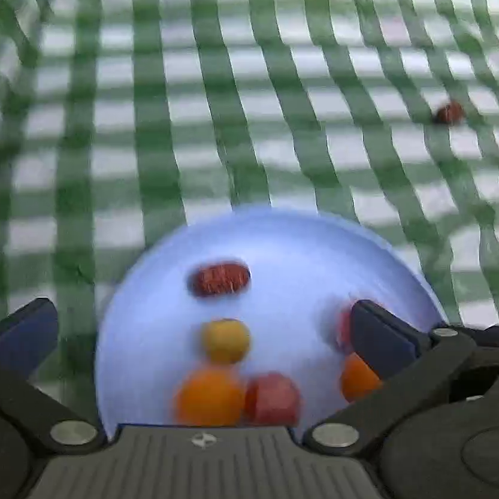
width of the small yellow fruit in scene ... 3cm
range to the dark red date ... 25cm
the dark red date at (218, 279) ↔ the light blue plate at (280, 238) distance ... 5cm
